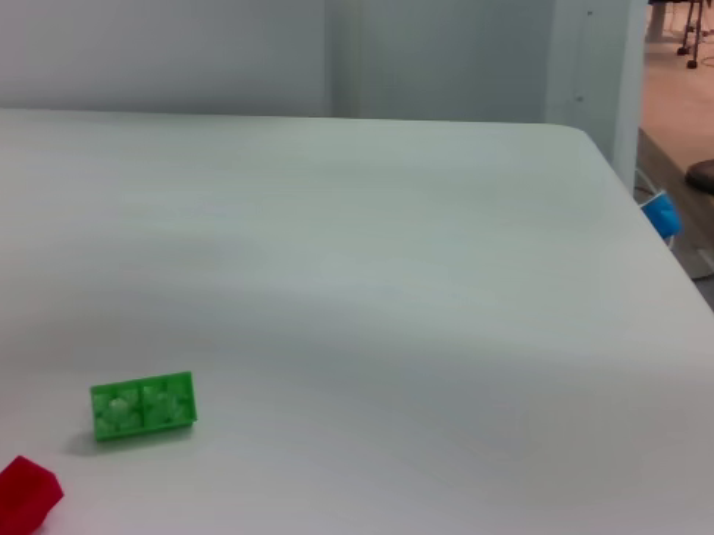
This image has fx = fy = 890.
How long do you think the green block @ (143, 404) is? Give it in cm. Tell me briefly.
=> close to 3.1 cm
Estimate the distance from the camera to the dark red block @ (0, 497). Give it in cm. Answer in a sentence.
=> The dark red block @ (0, 497) sits about 23.6 cm away.
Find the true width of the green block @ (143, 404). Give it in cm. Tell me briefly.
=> Somewhere near 1.7 cm.
